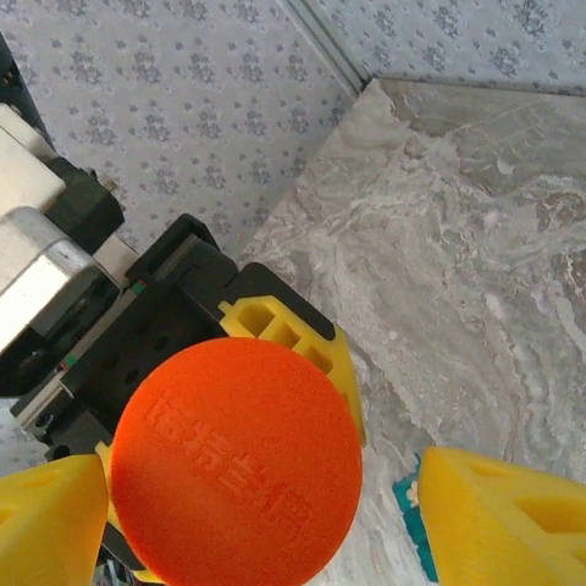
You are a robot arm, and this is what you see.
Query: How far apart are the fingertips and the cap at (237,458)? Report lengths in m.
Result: 0.009m
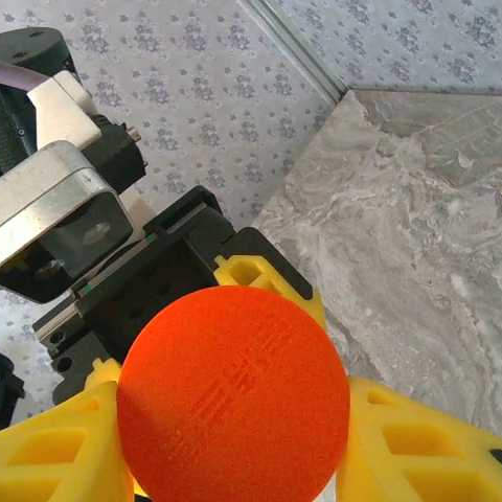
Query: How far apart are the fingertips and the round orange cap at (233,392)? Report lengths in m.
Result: 0.019m
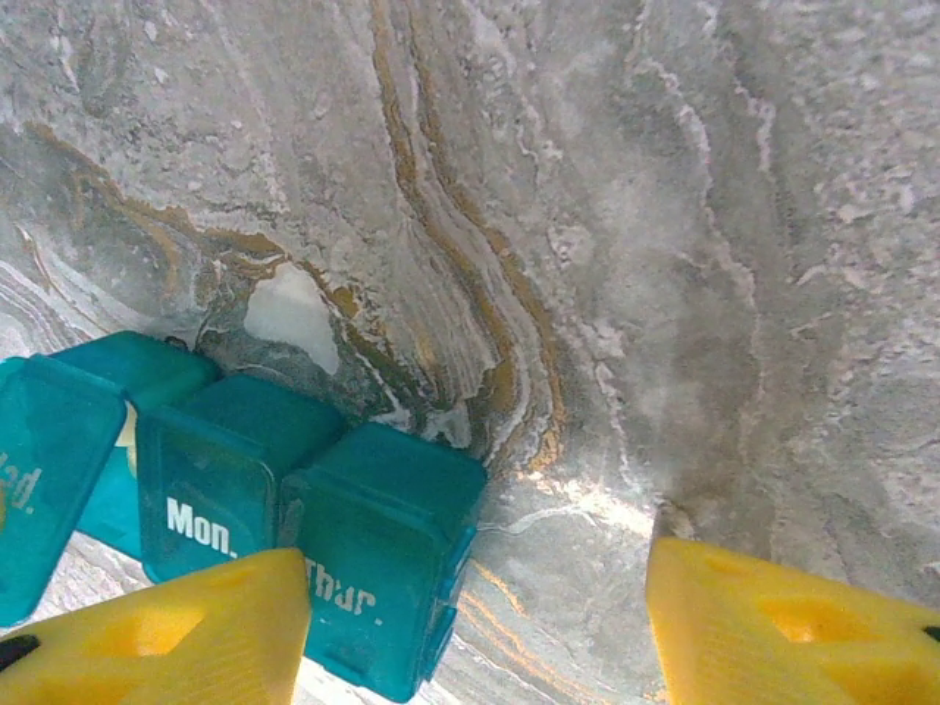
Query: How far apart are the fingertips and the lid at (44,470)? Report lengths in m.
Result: 0.073m
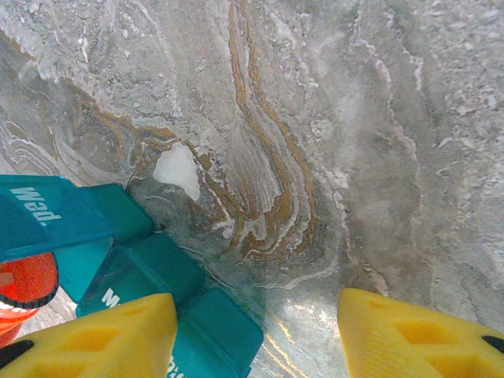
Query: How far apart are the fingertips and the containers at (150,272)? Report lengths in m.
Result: 0.035m
